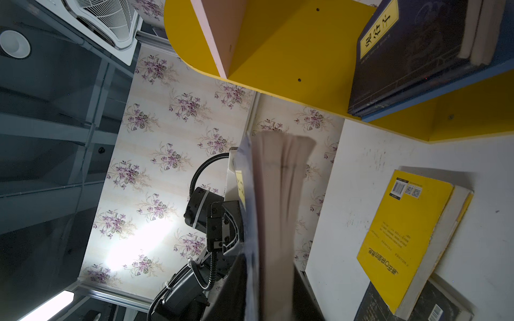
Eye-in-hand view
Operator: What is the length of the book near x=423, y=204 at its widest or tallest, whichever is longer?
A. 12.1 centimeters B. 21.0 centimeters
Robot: B
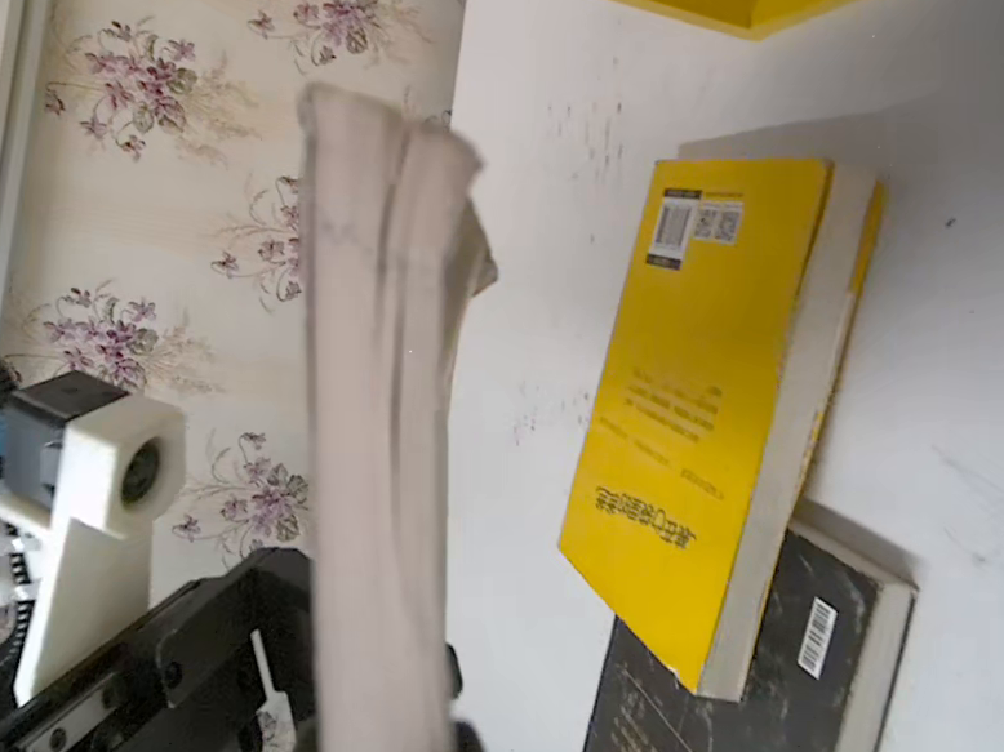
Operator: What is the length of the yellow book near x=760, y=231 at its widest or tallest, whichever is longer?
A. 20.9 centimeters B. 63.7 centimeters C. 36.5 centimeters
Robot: A
